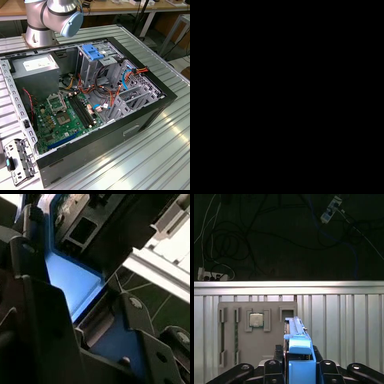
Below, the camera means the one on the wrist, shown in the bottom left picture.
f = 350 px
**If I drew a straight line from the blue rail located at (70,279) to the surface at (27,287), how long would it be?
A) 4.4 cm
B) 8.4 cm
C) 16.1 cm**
A

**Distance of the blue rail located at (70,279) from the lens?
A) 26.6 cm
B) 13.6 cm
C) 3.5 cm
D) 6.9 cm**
B

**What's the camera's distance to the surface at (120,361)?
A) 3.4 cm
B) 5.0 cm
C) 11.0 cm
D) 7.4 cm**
C

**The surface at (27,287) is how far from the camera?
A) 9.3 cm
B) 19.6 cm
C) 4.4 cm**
A

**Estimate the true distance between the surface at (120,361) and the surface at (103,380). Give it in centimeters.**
1.9 cm

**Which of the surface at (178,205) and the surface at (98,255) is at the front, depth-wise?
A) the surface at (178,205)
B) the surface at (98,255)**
B

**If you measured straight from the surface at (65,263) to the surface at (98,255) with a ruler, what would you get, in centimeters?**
1.4 cm

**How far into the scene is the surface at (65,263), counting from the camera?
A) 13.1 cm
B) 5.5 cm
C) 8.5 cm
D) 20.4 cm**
A

